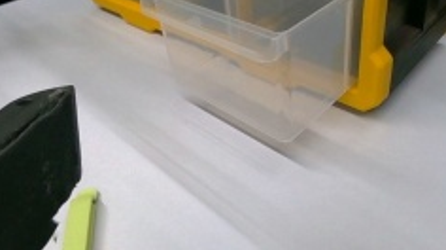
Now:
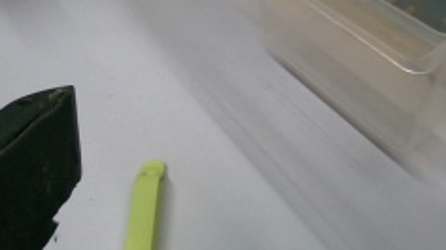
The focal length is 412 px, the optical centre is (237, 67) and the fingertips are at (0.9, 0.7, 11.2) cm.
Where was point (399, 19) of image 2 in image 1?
[252, 30]
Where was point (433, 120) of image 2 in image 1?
[304, 117]
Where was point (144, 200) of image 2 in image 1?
[78, 218]
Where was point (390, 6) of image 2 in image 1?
[248, 24]
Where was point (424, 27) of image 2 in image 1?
[268, 31]
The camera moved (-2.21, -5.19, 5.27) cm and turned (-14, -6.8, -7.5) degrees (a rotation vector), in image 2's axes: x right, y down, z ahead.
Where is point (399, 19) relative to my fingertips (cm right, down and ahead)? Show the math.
In image 1: (252, 30)
Lens distortion: small
Corrected for the turn = (252, 30) rotated by (14, 6.8, 7.5) degrees = (316, -71)
Disparity in y = -71 − 19 = -90 px
Pixels from centre = -71 − 67 = -138 px
Depth = (focal length × move down − pixels from centre × move ahead) / disparity = (412 × (-5.19) − (-138) × 5.27) / (-90) = (-2138.28 − (-727.26)) / (-90) = -1411.02 / (-90) = 15.7 cm
Right of the camera = (x − centre x) × depth / focal length = (399 − 237) × 15.7 / 412 = 6.2 cm
Down from the camera = (y − centre y) × depth / focal length = (19 − 67) × 15.7 / 412 = -1.8 cm
Offset = (right, down, depth) − fingertips = (6.2, -1.8, 15.7) − (0.9, 0.7, 11.2) = (5.3, -2.5, 4.5) cm
Would the fingertips close on that exact spot? no
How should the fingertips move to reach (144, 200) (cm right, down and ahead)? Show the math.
In image 1: (78, 218)
Lens distortion: small
Corrected for the turn = (78, 218) rotated by (14, 6.8, 7.5) degrees = (128, 91)
Disparity in y = 91 − 200 = -109 px
Pixels from centre = 91 − 67 = 24 px
Depth = (focal length × move down − pixels from centre × move ahead) / disparity = (412 × (-5.19) − 24 × 5.27) / (-109) = (-2138.28 − 126.48) / (-109) = -2264.76 / (-109) = 20.8 cm
Right of the camera = (x − centre x) × depth / focal length = (144 − 237) × 20.8 / 412 = -4.7 cm
Down from the camera = (y − centre y) × depth / focal length = (200 − 67) × 20.8 / 412 = 6.7 cm
Offset = (right, down, depth) − fingertips = (-4.7, 6.7, 20.8) − (0.9, 0.7, 11.2) = (-5.6, 6.0, 9.6) cm
Would the fingertips close on that exact spot? no
